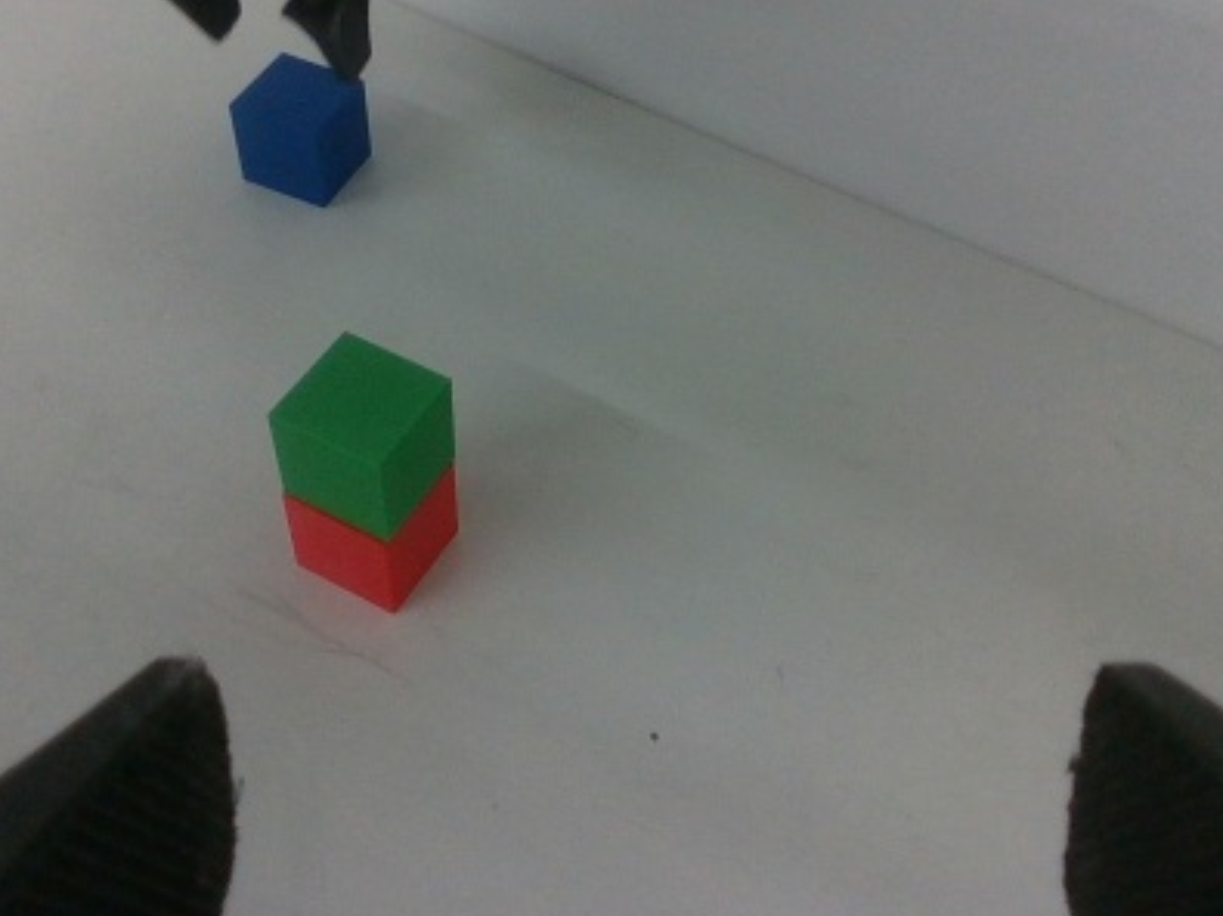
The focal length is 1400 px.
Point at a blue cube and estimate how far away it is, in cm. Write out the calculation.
Position in the image: (304, 106)
Edge pixels: (234, 105), (368, 154)
Size in the image = sqrt((368 - 234)**2 + (154 - 105)**2) = 143 px
True size ~ 7.4 cm
Depth = focal length * true size / size in the image = 1400 * 7.4 / 143 = 72.4 cm
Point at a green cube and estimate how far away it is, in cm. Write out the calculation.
Position in the image: (357, 422)
Edge pixels: (289, 397), (441, 473)
Size in the image = sqrt((441 - 289)**2 + (473 - 397)**2) = 170 px
True size ~ 6.9 cm
Depth = focal length * true size / size in the image = 1400 * 6.9 / 170 = 56.8 cm
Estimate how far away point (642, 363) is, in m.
0.680
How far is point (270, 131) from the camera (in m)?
0.713
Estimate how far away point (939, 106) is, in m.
0.703
